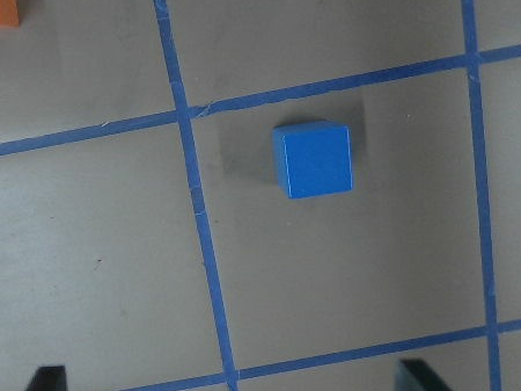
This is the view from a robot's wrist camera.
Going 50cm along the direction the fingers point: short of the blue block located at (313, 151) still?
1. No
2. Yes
1
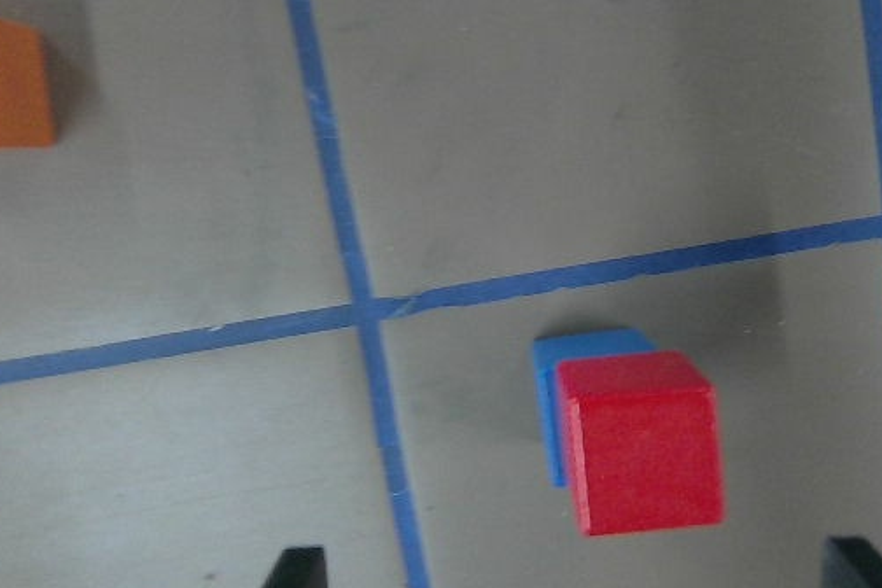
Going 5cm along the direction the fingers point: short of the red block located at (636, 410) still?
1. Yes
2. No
1
